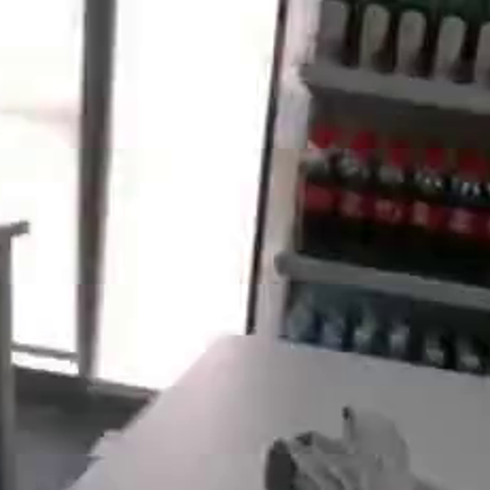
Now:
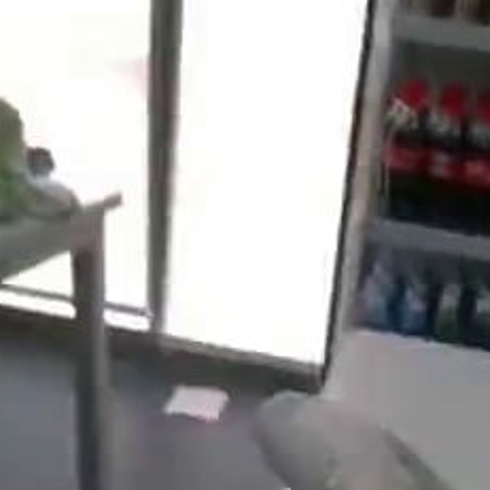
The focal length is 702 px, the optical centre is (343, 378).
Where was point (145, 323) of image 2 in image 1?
[73, 368]
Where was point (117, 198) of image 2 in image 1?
[24, 226]
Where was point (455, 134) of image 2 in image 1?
[364, 175]
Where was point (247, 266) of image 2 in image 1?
[176, 309]
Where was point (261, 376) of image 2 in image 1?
hidden
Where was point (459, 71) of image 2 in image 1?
[373, 119]
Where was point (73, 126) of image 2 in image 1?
[2, 170]
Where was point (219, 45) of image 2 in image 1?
[148, 95]
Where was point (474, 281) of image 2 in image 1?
[387, 316]
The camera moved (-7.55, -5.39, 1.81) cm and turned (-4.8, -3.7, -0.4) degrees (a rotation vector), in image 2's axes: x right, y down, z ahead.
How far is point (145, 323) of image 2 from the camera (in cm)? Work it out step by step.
In image 1: (73, 368)
Lens distortion: small
Corrected for the turn = (73, 368) rotated by (4.8, 3.7, 0.4) degrees = (123, 308)
Shift in x = 123 − 145 = -22 px
Pixels from centre = 123 − 343 = -220 px
Depth = (focal length × move right − pixels from centre × move ahead) ÷ shift = (702 × (-7.55) − (-220) × 1.81) ÷ (-22) = (-5300.1 − (-398.2)) ÷ (-22) = -4901.9 ÷ (-22) = 222.8 cm
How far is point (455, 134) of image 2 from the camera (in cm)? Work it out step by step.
In image 1: (364, 175)
Lens distortion: small
Corrected for the turn = (364, 175) rotated by (4.8, 3.7, 0.4) degrees = (412, 109)
Shift in x = 412 − 455 = -43 px
Pixels from centre = 412 − 343 = 69 px
Depth = (focal length × move right − pixels from centre × move ahead) ÷ shift = (702 × (-7.55) − 69 × 1.81) ÷ (-43) = (-5300.1 − 124.89) ÷ (-43) = -5424.99 ÷ (-43) = 126.2 cm
